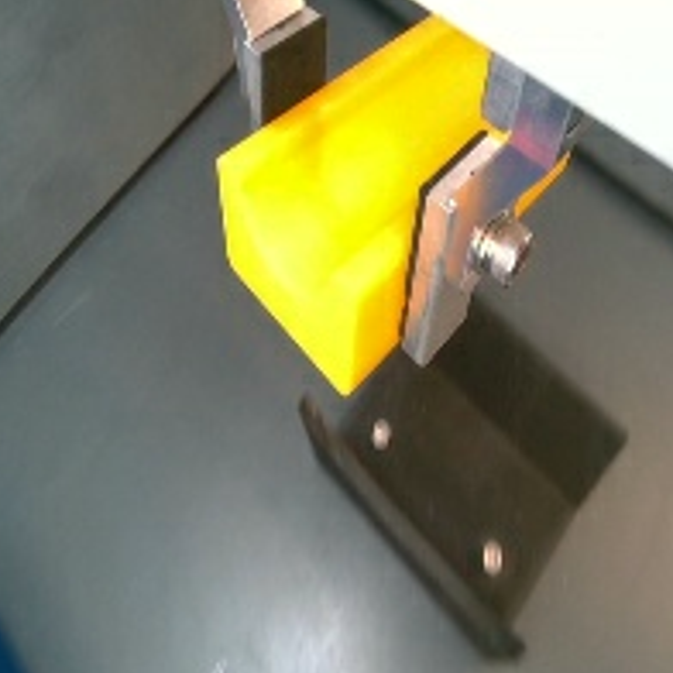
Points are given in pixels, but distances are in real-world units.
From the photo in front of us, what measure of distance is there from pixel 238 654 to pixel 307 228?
0.212m

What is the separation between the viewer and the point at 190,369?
0.338m

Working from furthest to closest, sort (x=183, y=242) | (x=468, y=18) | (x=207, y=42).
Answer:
(x=207, y=42) → (x=183, y=242) → (x=468, y=18)

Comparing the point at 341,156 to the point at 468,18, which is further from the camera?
the point at 341,156

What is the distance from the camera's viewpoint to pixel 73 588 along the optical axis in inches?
11.84

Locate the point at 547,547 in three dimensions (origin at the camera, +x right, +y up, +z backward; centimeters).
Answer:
(11.0, -8.2, -27.9)

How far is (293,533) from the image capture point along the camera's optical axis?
300mm

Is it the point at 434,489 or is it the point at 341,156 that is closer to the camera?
the point at 341,156

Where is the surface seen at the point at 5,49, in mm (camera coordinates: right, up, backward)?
(-210, 136, -335)

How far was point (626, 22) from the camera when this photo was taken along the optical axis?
6.6cm

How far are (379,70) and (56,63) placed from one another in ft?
0.929

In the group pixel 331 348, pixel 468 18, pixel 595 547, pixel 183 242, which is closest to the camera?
pixel 468 18

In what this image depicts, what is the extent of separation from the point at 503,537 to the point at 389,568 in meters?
0.061

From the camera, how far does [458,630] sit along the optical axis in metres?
0.276

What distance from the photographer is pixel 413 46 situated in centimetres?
16.8

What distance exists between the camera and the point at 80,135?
0.362 m

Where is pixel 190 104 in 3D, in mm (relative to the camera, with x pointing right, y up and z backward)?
(-107, 128, -395)

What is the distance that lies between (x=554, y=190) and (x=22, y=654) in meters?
0.385

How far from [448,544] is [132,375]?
0.684 feet

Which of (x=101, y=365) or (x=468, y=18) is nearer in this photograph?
(x=468, y=18)

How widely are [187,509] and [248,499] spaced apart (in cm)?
3.7

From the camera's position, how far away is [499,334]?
0.290 metres

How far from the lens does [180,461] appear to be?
0.320 m
